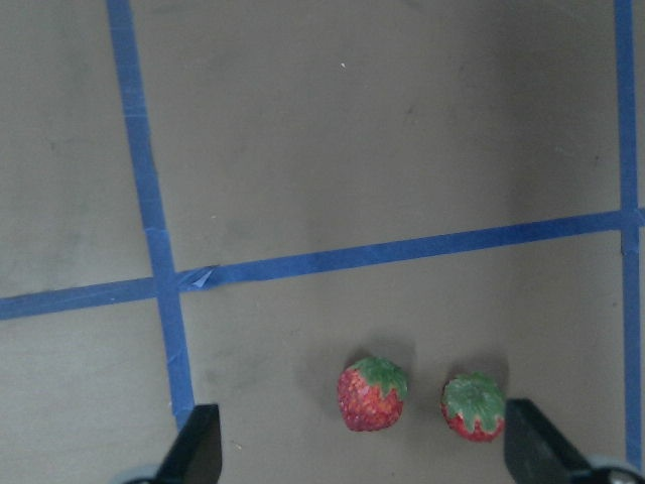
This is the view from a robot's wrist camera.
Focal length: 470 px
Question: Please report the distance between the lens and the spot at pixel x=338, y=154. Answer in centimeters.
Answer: Close to 21.9 centimeters.

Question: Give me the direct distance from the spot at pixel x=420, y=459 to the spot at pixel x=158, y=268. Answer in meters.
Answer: The distance is about 0.166 meters.

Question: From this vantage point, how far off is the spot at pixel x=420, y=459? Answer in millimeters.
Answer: About 246 millimeters from the camera.

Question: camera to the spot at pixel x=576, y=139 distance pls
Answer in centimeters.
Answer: The camera is 23.5 centimeters from the spot at pixel x=576, y=139.

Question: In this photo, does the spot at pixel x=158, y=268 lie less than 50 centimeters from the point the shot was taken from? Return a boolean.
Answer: true

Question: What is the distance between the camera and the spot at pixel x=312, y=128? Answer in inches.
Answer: Depth: 8.5 inches.

